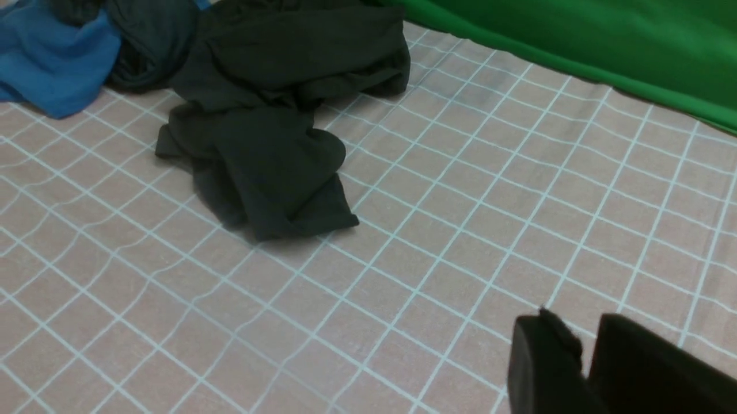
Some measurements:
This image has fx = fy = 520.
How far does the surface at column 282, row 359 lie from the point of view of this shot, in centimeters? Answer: 40.1
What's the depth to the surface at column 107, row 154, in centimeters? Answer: 56.7
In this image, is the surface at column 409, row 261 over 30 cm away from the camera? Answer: yep
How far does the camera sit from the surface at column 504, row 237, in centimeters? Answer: 45.5
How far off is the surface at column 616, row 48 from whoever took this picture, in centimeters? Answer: 55.5
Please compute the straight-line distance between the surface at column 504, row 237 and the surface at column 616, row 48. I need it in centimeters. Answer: 26.2
